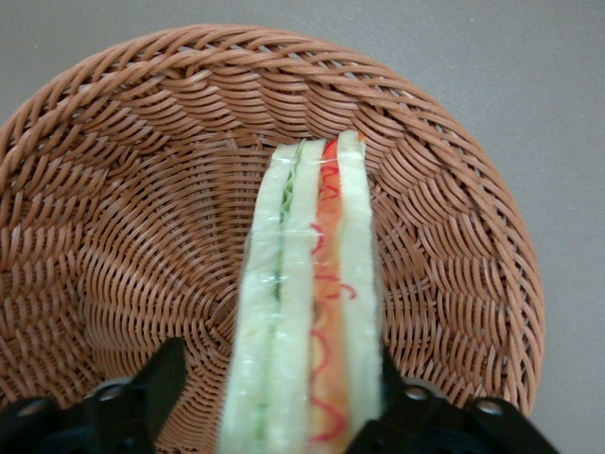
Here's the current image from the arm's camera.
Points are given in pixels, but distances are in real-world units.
As the crow flies, pixel (337,316) to pixel (160,193) is 130 millimeters.
In the real scene, pixel (293,202) and pixel (330,162) are separated by 28 millimeters, point to point.
The Euclidean distance from pixel (396,236) to pixel (20,421) measures 171 millimeters.
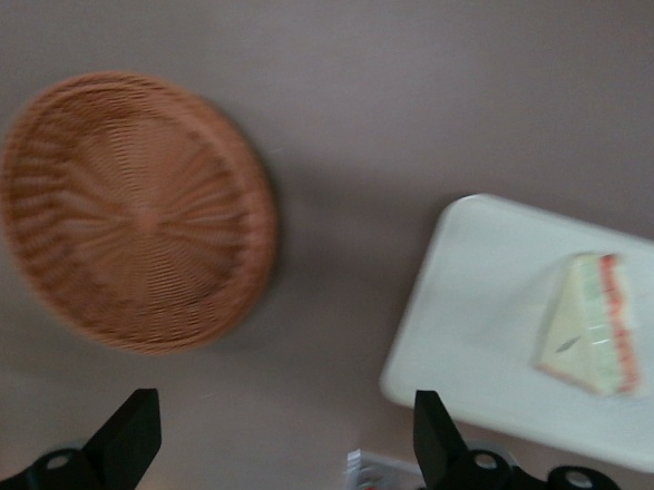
As the crow flies, pixel (222,341) to pixel (456,89) is 389 millimeters.
In the real scene, pixel (245,472) and pixel (71,474) are separated by 564 millimeters, point to point.
The Euclidean distance from pixel (515,412) to pixel (176,438) measures 446 millimeters.
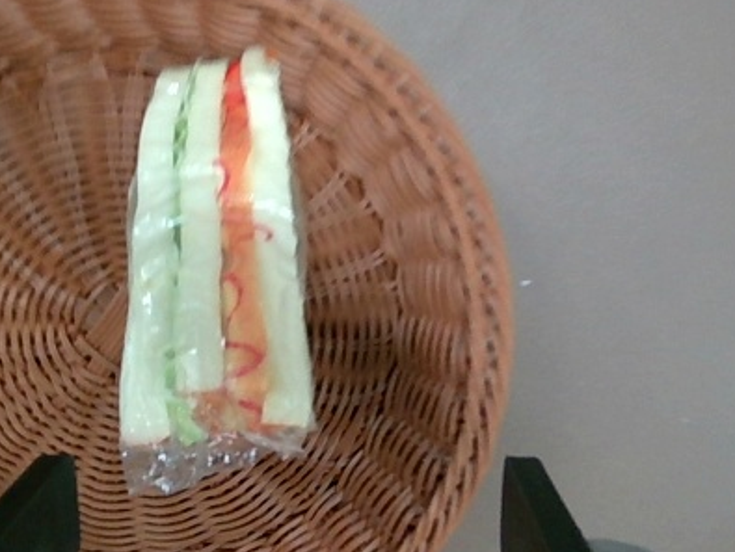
As the crow flies, pixel (521,539) to pixel (620,532) is 241 millimeters.
In the real scene, pixel (607,368) and pixel (110,222) are separated by 224 millimeters, point to point.
The Euclidean distance from pixel (642,162) to pixel (350,435) measures 171 millimeters.
